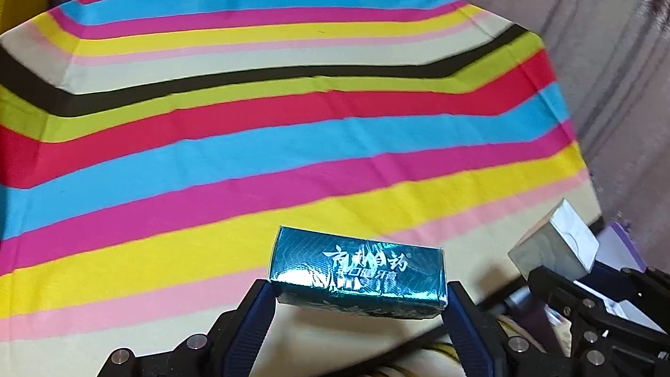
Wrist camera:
Input: I'm curious how wide the teal toothpaste box is. Answer in mm. Reply in plain English.
Output: The teal toothpaste box: about 30 mm.
Input: Which has the lower depth value, the teal toothpaste box or the striped cloth? Reply in plain English.
Output: the teal toothpaste box
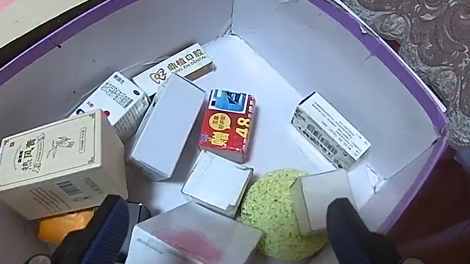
Input: Which has the lower depth value, the green sponge ball or the purple-rimmed white box? Reply in plain English.
Output: the purple-rimmed white box
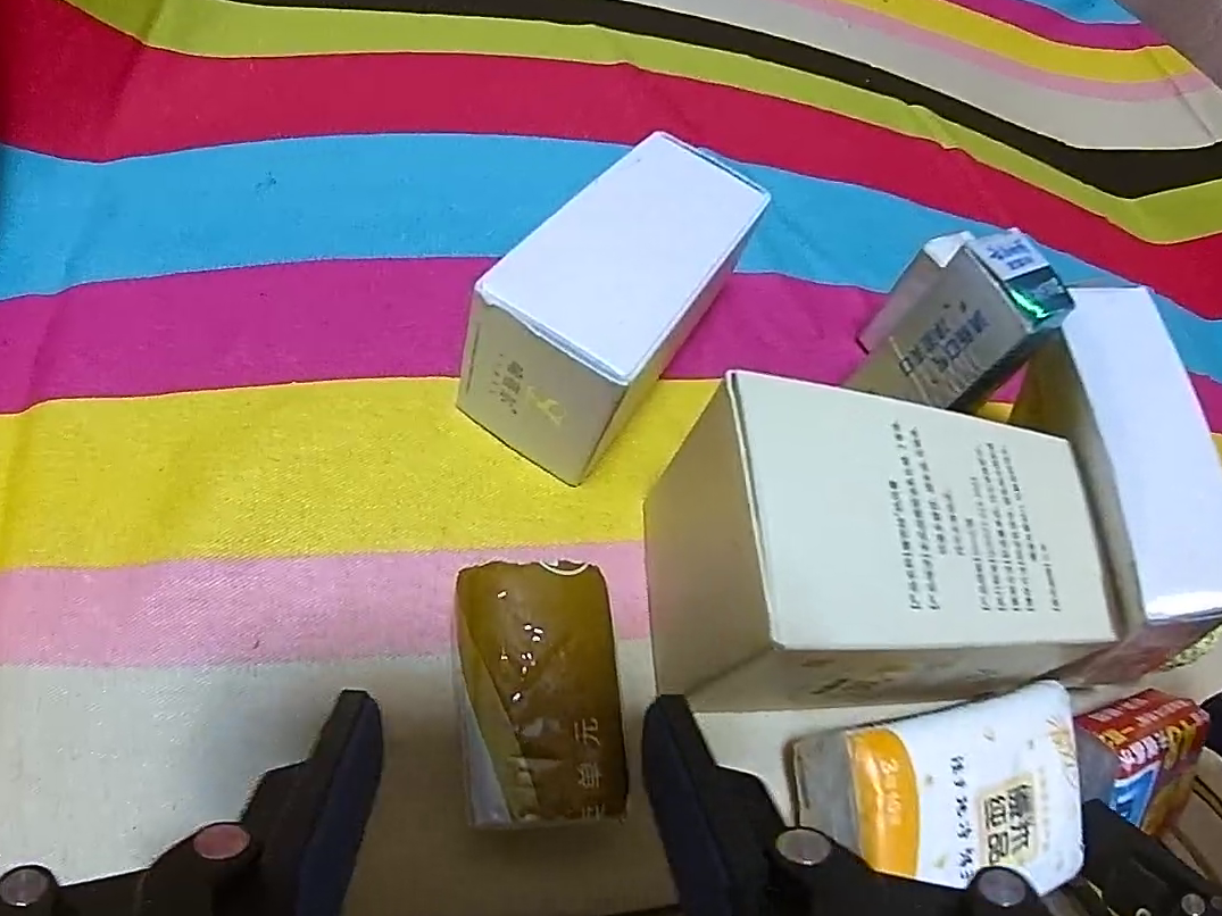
Input: Which has the lower depth value, the brown packet or the striped cloth? Reply in plain English.
Output: the brown packet
